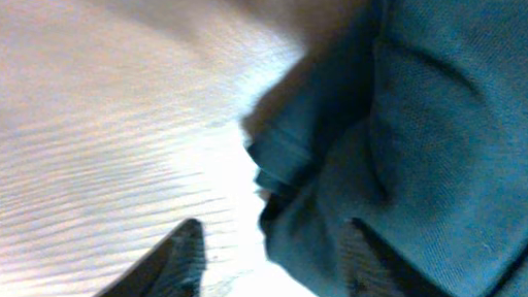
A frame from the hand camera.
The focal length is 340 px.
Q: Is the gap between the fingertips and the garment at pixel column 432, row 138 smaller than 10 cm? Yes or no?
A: Yes
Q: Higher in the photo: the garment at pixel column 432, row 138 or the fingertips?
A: The garment at pixel column 432, row 138
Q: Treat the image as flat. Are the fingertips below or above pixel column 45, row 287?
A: Above
